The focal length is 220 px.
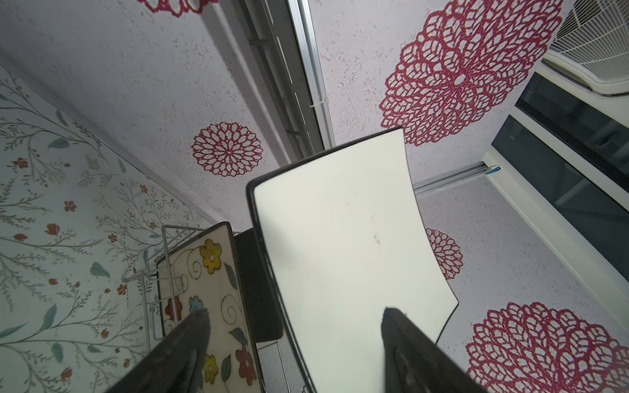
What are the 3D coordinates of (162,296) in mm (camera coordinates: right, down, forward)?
(-234, 167, 387)

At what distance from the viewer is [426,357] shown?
6.4 centimetres

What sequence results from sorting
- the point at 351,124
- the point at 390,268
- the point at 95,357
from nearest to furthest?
the point at 390,268, the point at 95,357, the point at 351,124

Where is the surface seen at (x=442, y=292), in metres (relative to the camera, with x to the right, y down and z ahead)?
(0.184, 0.115, 0.275)

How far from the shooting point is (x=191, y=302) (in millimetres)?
351

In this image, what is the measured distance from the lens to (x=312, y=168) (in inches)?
6.47

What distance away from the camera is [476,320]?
0.627 m

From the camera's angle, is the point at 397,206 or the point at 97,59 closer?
the point at 397,206

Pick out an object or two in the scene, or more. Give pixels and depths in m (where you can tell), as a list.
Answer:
- floral plate [210,289]: 0.329 m
- black plate [253,289]

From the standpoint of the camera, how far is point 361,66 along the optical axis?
0.452 m

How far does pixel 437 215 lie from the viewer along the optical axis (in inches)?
31.28

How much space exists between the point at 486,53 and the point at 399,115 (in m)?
0.197

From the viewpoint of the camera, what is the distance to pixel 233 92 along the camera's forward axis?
449 mm

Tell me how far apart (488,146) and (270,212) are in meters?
0.911

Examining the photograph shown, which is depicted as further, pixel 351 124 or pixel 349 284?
pixel 351 124

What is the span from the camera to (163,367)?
6.4 cm

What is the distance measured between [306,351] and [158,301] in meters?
0.345

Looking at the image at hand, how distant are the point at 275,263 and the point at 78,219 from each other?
371 millimetres
